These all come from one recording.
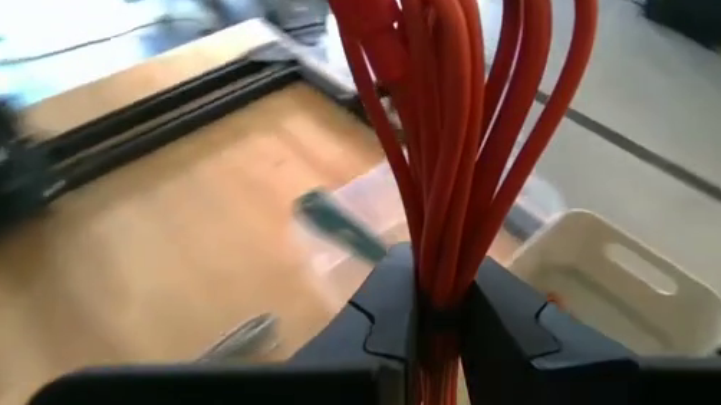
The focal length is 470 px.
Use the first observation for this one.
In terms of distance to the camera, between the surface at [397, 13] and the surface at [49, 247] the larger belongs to the surface at [49, 247].
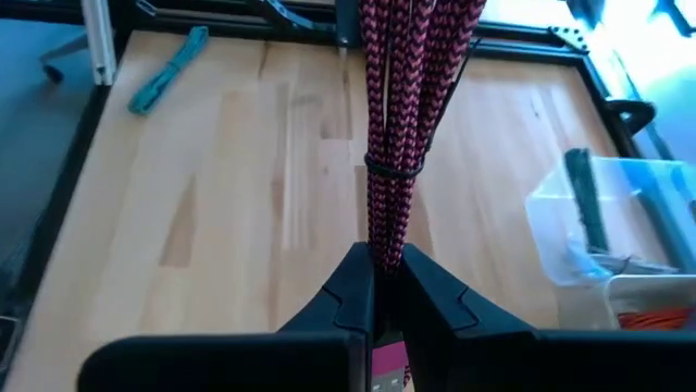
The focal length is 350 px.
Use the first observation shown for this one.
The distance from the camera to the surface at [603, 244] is 37.3 cm.
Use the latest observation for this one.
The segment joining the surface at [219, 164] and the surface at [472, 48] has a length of 43.8 cm.
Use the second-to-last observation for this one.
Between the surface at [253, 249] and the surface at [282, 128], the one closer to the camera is the surface at [253, 249].
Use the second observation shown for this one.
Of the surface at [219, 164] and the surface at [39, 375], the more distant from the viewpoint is the surface at [219, 164].
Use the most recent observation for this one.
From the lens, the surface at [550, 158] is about 51.1 cm away.
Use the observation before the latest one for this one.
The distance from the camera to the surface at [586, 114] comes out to 186.0 cm.
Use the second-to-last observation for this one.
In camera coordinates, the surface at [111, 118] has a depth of 56.3 cm.
